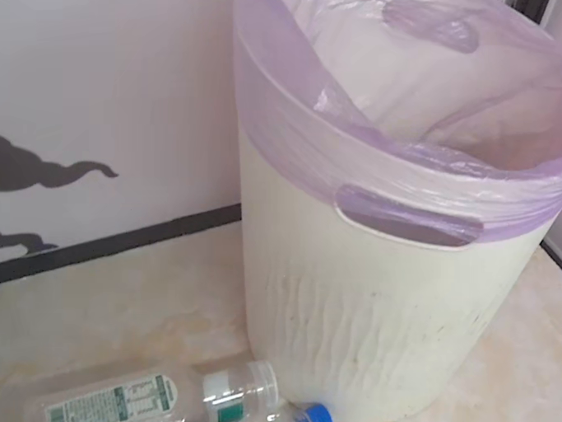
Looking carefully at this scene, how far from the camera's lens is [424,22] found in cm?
49.4

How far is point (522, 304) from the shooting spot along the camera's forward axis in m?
0.61

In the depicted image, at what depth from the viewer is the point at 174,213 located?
2.299 feet

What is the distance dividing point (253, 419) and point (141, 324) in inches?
5.97

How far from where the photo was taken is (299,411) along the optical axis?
49.2cm

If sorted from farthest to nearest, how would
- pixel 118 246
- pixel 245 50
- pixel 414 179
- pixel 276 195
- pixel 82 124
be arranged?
pixel 118 246 → pixel 82 124 → pixel 276 195 → pixel 245 50 → pixel 414 179

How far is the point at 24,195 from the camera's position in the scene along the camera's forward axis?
61.9cm

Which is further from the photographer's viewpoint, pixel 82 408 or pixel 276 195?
pixel 82 408

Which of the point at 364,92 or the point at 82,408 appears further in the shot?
the point at 364,92

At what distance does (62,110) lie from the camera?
587 millimetres

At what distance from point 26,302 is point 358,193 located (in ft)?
1.23

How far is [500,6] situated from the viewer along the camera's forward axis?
0.45 meters

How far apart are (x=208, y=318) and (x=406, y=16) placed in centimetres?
32.2

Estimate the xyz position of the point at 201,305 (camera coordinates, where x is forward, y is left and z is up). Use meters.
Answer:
(0.591, 0.067, -0.086)

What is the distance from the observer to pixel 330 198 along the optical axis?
33.2cm

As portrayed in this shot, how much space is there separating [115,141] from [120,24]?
10.9 cm

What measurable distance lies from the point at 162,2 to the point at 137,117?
0.11 metres

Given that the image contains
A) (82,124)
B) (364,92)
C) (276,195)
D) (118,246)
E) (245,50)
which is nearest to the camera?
(245,50)

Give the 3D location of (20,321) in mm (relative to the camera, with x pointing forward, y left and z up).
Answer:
(573, 201, -90)

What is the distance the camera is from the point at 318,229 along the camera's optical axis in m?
0.35

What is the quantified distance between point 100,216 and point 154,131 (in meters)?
0.10

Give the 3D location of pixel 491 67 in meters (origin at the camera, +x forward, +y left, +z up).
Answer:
(0.478, -0.186, 0.124)

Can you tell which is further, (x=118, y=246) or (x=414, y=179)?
(x=118, y=246)
